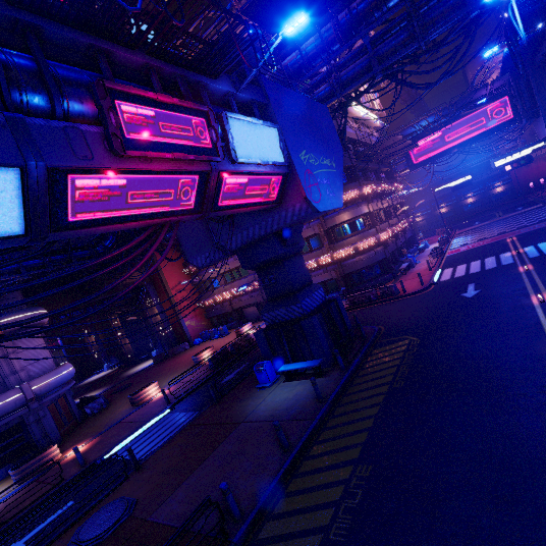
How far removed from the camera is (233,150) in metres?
10.9

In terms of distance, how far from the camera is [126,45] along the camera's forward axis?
8.72 m

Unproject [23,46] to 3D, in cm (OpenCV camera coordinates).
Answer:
(-538, -488, 751)

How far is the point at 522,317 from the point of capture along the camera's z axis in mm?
13735

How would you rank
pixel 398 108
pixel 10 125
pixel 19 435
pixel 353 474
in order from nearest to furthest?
pixel 10 125 < pixel 353 474 < pixel 19 435 < pixel 398 108

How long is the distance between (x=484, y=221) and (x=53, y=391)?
55527mm

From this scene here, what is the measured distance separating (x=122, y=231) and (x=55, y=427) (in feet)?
46.9

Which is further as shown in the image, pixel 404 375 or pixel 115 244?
pixel 115 244

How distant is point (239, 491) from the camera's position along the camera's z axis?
9578 mm

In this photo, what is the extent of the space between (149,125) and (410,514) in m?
10.9

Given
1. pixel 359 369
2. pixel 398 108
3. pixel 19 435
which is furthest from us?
pixel 398 108

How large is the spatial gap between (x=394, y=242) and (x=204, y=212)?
29.5 m

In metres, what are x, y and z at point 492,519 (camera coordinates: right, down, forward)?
(4.31, 4.83, 6.02)

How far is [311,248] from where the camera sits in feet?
108

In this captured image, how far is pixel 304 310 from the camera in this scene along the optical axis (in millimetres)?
17015

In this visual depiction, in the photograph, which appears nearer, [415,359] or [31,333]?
[31,333]

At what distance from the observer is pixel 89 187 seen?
7.45m

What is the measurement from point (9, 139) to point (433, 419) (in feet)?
40.3

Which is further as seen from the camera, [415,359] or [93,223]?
[415,359]

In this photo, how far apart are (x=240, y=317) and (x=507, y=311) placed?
97.5ft

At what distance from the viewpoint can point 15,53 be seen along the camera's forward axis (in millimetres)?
6978

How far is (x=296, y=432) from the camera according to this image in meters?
11.5

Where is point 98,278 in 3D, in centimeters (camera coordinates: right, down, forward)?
(-1661, 62, 3166)
